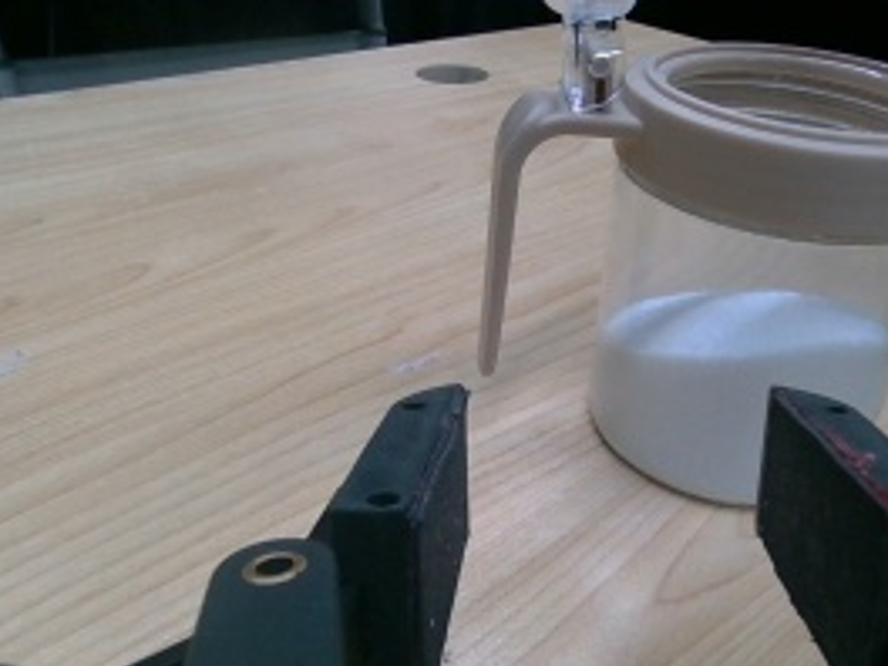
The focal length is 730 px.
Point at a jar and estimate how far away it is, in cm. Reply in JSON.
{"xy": [775, 284], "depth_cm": 14.9}
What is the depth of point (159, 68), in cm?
142.2
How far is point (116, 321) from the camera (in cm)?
23.5
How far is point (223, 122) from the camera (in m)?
0.387
